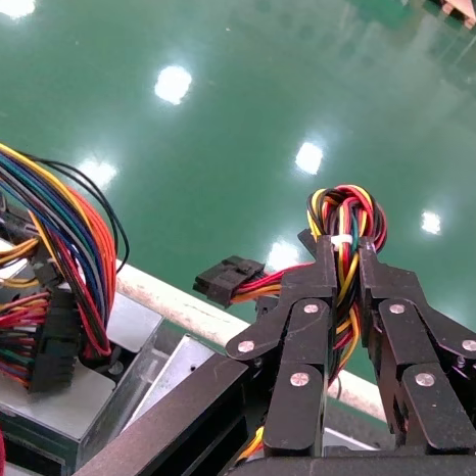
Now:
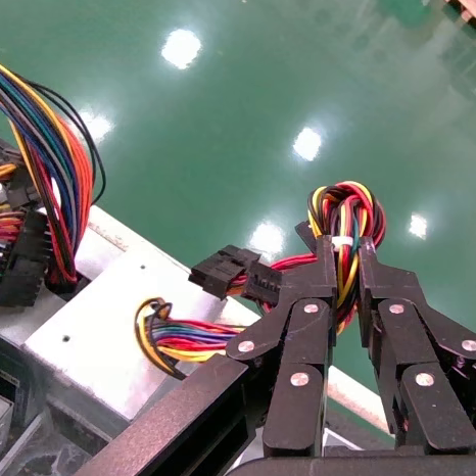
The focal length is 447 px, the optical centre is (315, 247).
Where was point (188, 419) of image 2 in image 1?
on the gripper
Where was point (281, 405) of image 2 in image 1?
on the gripper
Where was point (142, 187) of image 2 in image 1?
[154, 225]
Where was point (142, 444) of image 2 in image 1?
on the gripper
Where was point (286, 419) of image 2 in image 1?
on the gripper
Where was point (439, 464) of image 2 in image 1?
on the gripper
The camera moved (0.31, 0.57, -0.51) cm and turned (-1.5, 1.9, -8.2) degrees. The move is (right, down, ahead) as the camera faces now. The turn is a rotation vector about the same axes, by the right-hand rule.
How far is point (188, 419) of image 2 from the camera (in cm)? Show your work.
Match in image 1: it moves with the camera, so can't triangulate
Estimated depth: about 8.0 cm
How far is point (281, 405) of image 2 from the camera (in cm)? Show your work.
Match in image 1: it moves with the camera, so can't triangulate
Estimated depth: about 8.2 cm
